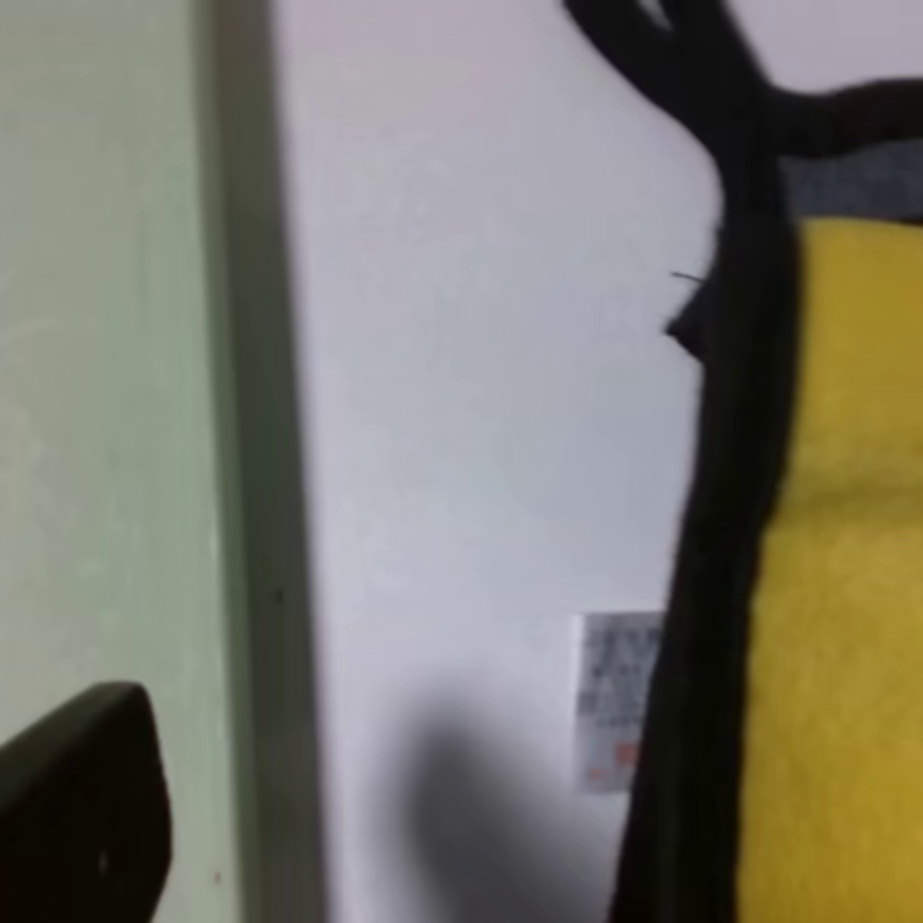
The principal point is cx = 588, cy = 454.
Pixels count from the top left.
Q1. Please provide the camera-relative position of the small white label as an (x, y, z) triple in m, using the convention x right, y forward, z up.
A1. (0.005, 0.175, -0.037)

